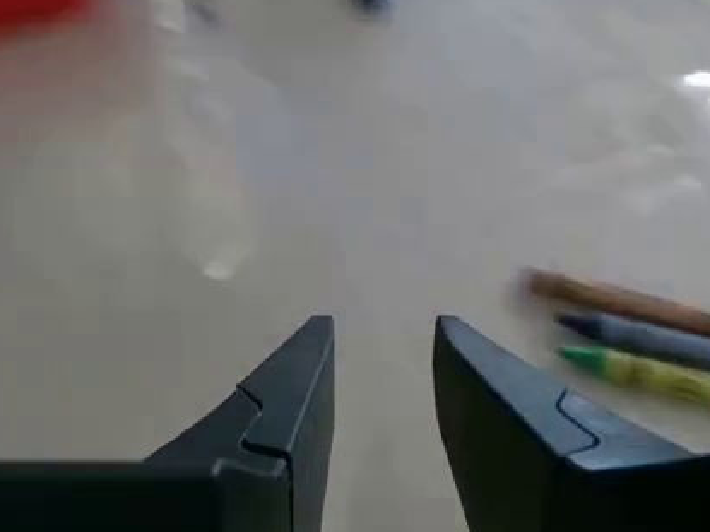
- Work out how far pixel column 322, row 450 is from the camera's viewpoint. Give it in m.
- 0.079 m.
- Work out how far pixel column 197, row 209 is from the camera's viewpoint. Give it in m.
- 0.226 m.
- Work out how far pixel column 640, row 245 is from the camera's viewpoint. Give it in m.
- 0.200 m.
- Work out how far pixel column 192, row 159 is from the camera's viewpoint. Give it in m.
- 0.244 m.
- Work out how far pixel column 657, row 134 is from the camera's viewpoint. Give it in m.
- 0.234 m.
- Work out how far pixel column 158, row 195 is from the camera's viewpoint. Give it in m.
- 0.232 m.
